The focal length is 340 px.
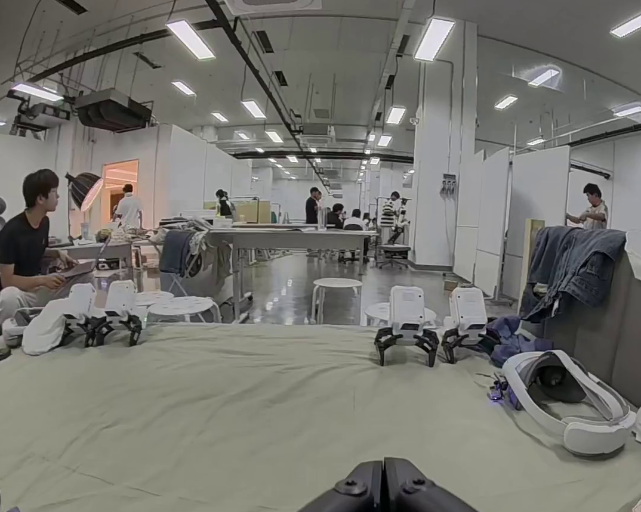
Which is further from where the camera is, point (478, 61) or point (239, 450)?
point (478, 61)

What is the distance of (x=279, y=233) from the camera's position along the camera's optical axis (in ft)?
7.827

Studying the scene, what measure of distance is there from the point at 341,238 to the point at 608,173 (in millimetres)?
7606

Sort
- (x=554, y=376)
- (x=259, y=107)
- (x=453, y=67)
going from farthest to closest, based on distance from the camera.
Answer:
1. (x=259, y=107)
2. (x=453, y=67)
3. (x=554, y=376)

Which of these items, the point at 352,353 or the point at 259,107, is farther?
the point at 259,107

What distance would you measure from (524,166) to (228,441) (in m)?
3.944

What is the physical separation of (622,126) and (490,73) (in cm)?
342.8

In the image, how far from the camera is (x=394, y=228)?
6.857 m

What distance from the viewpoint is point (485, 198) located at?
4052 mm

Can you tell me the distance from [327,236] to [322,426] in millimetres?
1906

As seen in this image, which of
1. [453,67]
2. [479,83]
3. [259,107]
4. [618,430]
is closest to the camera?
[618,430]

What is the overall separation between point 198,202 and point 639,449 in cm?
784.6

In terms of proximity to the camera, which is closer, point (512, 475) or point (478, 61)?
point (512, 475)

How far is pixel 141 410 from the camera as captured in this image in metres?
0.545

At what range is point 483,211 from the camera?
4.094 metres

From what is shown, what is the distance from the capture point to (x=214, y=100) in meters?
7.426

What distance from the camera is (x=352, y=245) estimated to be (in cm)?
244.8

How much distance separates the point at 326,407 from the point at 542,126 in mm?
8557

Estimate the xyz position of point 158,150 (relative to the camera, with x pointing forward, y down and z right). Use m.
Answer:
(6.716, -2.324, -3.508)

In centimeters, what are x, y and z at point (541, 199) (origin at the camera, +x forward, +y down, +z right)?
(300.3, -67.4, 223.7)

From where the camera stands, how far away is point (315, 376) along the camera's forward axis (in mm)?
708

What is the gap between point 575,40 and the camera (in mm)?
4571

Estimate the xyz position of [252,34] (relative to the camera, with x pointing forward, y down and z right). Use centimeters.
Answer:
(614.0, -457.5, -158.2)
